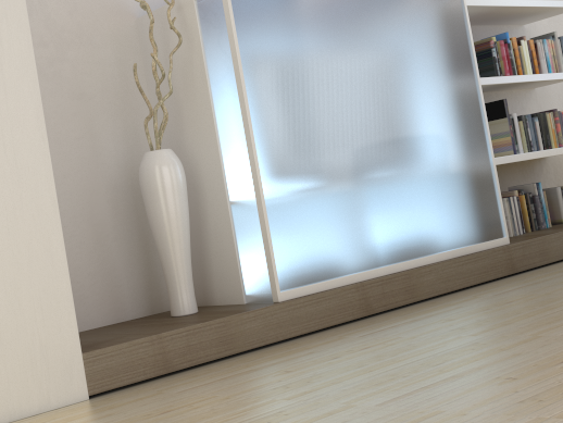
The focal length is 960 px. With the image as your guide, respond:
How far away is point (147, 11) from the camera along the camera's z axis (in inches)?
166

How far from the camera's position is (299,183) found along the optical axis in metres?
4.22

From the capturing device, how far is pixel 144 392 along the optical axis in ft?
11.0

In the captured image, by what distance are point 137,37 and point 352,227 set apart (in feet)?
4.47

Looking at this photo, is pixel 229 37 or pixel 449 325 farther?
pixel 229 37

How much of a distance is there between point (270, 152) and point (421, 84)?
1109 millimetres

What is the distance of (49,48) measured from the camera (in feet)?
13.9

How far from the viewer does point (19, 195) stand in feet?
10.8

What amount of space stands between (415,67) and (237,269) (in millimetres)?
1432

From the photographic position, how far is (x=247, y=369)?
351 centimetres

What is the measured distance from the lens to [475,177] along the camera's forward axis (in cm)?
506

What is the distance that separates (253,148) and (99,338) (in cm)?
101

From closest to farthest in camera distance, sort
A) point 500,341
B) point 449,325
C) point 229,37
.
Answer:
point 500,341
point 449,325
point 229,37

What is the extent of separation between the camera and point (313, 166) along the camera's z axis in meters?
4.29

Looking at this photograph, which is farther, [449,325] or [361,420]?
[449,325]

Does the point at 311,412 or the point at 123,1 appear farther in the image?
the point at 123,1

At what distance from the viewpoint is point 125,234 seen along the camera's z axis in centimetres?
439

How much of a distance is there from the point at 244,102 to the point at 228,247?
653 millimetres

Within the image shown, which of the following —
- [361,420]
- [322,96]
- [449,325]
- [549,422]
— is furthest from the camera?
[322,96]

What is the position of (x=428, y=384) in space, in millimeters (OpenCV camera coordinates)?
(409, 482, 2750)

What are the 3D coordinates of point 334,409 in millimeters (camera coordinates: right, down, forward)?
(139, 528, 2618)

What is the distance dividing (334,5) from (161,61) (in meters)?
0.85

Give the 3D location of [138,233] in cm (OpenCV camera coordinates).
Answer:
(-66, 10, 444)
